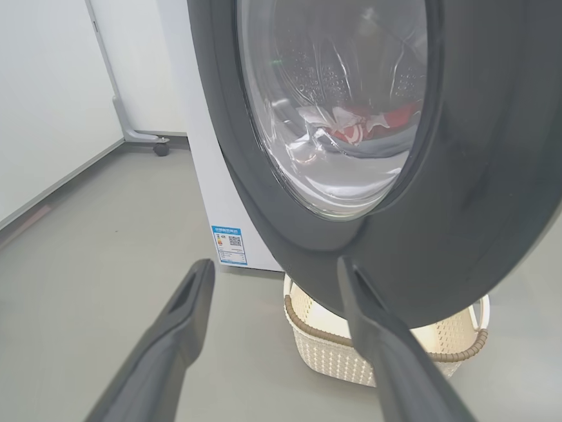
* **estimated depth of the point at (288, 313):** 44.4 cm
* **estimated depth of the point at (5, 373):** 52.6 cm
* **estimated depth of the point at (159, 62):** 112.3 cm
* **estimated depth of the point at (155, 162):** 122.5 cm
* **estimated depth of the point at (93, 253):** 80.0 cm
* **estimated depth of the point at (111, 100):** 120.8 cm
